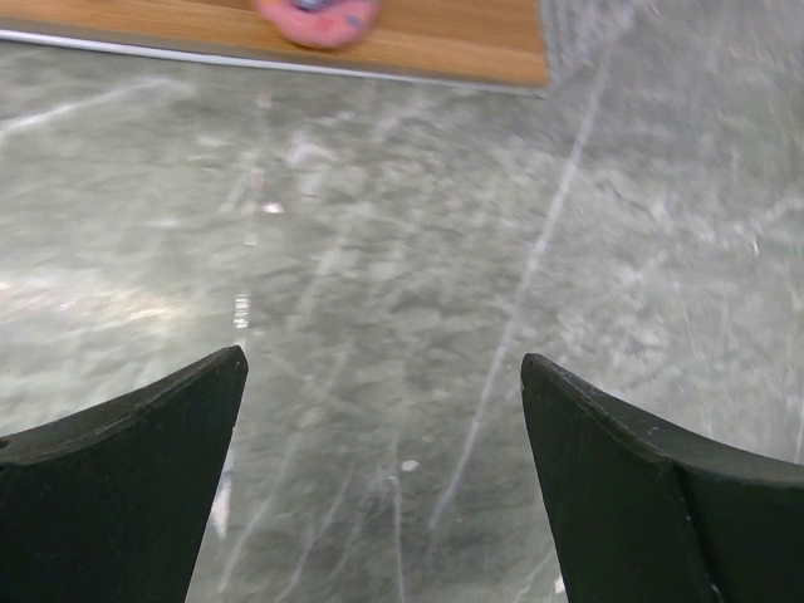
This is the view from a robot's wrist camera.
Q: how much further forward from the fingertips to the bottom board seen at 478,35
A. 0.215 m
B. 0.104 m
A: A
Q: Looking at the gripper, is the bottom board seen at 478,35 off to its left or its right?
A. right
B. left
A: A
